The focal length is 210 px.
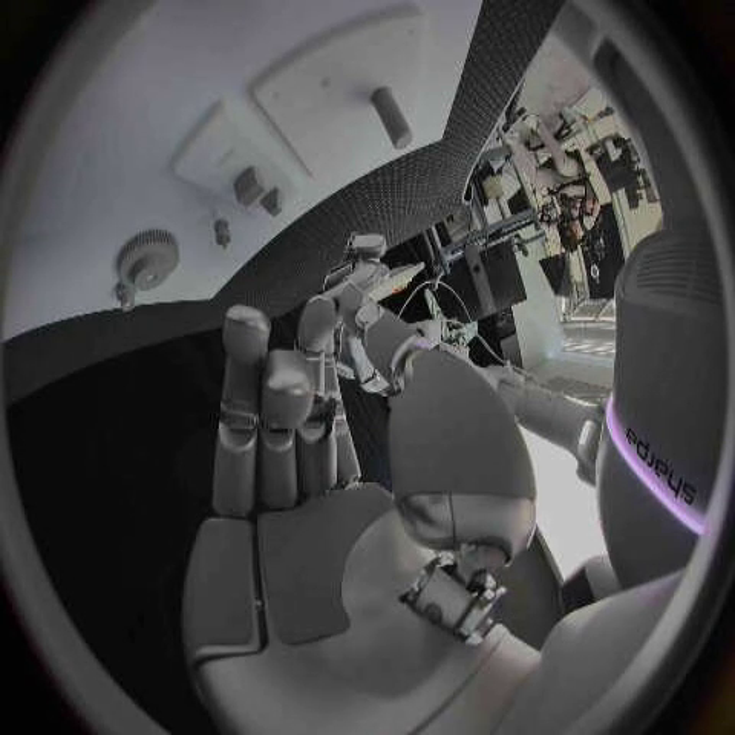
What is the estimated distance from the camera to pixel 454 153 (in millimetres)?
226

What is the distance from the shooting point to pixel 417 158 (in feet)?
0.71

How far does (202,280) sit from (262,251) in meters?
0.09

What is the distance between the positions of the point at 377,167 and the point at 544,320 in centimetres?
323.4

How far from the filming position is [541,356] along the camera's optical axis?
7.635 ft

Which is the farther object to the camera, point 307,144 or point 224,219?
point 224,219

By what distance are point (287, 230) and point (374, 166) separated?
134 mm

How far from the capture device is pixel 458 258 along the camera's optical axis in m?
1.04

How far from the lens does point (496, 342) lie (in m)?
2.46

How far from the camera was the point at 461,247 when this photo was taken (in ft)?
3.10

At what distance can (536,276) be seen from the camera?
2076 mm

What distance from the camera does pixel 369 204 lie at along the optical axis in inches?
11.51

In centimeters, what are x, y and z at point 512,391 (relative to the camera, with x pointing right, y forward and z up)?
(34.1, 39.3, -4.6)

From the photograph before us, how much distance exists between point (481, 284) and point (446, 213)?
0.66 m

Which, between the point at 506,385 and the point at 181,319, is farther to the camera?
the point at 506,385

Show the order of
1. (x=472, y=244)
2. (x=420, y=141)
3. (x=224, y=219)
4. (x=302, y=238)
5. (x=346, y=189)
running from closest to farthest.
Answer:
(x=224, y=219) → (x=420, y=141) → (x=346, y=189) → (x=302, y=238) → (x=472, y=244)

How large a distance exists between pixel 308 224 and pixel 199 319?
0.25 metres

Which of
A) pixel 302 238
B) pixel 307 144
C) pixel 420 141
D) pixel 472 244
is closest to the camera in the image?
pixel 307 144

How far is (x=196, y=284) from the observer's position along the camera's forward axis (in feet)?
0.69

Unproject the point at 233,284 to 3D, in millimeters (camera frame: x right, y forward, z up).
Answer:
(-213, 287, 109)

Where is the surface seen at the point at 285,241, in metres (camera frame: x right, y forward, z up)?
(-0.115, 0.270, 0.150)

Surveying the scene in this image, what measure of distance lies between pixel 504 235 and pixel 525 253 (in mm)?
1454
